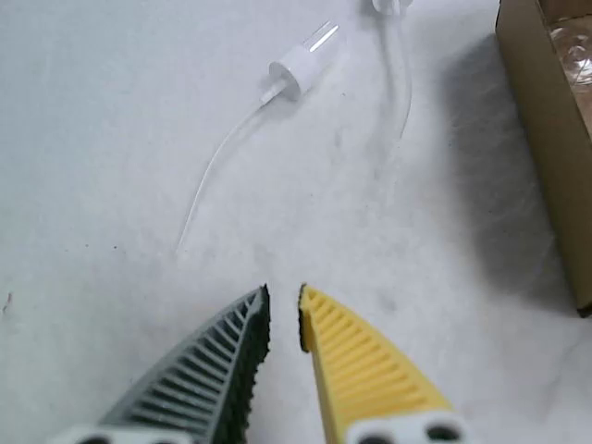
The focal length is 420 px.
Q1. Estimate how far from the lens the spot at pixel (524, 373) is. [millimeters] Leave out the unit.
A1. 154

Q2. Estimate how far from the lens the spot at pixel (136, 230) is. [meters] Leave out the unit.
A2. 0.221

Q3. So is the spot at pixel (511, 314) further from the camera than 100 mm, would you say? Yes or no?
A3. yes

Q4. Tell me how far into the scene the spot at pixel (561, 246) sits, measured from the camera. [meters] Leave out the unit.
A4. 0.169

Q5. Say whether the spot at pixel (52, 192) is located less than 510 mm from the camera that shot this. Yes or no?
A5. yes

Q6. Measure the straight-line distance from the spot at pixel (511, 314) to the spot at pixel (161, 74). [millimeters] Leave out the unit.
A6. 242

